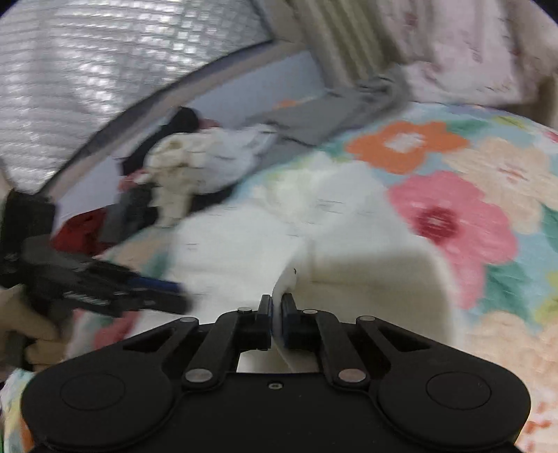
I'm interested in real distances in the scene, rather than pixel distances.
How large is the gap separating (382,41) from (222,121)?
83.5 centimetres

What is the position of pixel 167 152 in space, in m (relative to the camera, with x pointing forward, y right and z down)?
(0.536, -0.243, -0.206)

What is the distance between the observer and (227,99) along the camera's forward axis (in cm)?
101.7

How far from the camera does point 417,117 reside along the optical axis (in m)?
0.37

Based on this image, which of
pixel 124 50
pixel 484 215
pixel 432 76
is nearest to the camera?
pixel 484 215

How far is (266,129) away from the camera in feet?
1.57

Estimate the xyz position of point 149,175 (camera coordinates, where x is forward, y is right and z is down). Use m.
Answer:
(0.575, -0.307, -0.164)

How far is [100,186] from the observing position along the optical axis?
98.8 cm

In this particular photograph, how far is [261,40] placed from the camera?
90.5 cm

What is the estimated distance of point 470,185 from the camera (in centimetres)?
21.7

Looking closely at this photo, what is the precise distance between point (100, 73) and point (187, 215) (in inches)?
35.95

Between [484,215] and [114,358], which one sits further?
[484,215]

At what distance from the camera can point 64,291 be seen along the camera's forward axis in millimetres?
141

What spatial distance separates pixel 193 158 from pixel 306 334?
0.53m

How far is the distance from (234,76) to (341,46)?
0.48 m

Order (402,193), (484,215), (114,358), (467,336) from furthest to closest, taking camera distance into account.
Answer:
(402,193) > (484,215) > (467,336) > (114,358)

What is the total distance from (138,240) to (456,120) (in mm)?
629

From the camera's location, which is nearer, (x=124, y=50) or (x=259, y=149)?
(x=259, y=149)

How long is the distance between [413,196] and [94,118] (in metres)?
1.16

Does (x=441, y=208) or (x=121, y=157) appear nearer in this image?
(x=441, y=208)

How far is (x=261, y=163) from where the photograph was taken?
462 millimetres

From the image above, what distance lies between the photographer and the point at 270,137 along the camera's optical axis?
475 mm

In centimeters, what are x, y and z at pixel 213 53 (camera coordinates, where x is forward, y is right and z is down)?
(87.5, -25.8, -80.4)
